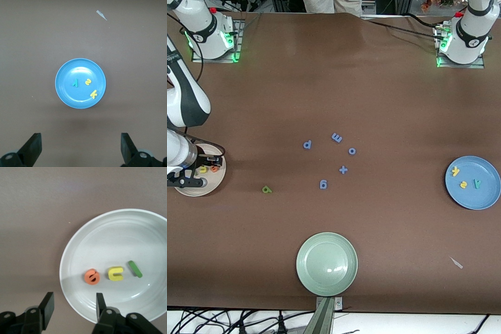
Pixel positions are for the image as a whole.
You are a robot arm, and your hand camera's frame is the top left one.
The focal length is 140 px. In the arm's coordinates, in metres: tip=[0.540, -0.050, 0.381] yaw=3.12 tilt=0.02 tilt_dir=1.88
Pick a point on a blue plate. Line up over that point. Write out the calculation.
Blue plate: at (65, 94)
Going straight down, the gripper lands at: (87, 90)
Error right in the picture ≈ -0.088 m
Error up in the picture ≈ -0.013 m
Picture right, in the arm's axes = (cos(yaw), sin(yaw)) = (cos(3.12), sin(3.12)) = (-1.000, 0.022)
Picture up, in the arm's axes = (-sin(yaw), cos(yaw)) = (-0.022, -1.000)
Move = error right × picture right + error up × picture up = -0.088 × (-1.000, 0.022) + (-0.013) × (-0.022, -1.000) = (0.088, 0.011) m
Goal = tip + move = (0.540, -0.050) + (0.088, 0.011) = (0.628, -0.039) m
Length of the move = √(0.088² + 0.011²) = 0.089 m
Lined up to begin with (within 0.02 m)? 0.089 ≥ 0.02, so no
